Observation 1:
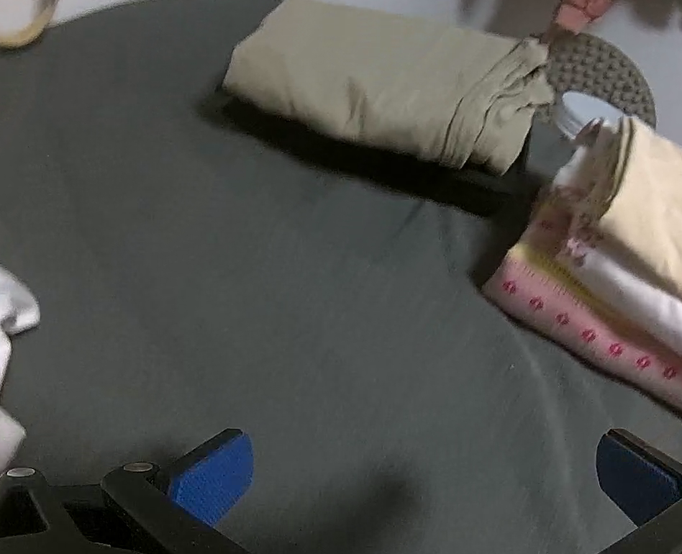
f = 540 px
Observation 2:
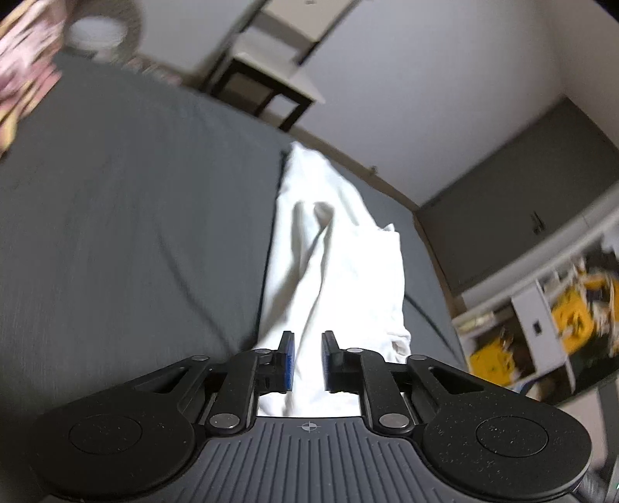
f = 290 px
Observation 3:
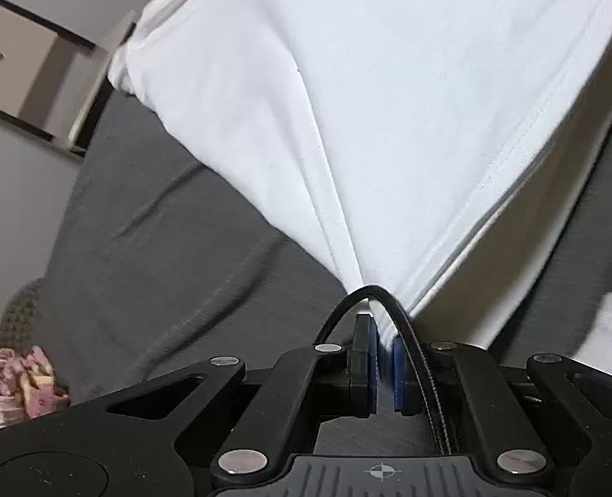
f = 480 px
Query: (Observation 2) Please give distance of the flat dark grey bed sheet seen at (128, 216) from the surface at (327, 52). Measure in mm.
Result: 1493
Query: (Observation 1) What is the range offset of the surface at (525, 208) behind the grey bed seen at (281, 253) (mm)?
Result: 74
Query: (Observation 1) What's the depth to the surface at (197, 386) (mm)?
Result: 206
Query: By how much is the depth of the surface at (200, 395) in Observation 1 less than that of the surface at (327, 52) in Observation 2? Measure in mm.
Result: 980
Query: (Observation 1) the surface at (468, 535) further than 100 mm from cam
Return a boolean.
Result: True
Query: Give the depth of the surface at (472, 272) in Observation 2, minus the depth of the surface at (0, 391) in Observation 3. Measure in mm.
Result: 1563
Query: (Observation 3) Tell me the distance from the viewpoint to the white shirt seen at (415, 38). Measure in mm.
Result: 236
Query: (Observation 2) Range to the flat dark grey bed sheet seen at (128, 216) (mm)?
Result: 183
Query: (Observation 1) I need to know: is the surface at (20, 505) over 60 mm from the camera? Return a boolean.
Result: True
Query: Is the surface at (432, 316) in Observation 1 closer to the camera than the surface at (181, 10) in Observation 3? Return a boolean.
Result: True
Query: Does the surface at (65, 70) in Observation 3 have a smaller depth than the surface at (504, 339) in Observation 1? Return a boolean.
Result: False
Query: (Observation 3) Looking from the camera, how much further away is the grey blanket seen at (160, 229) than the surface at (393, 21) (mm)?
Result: 166
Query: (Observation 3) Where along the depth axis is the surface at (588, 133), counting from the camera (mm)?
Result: 158
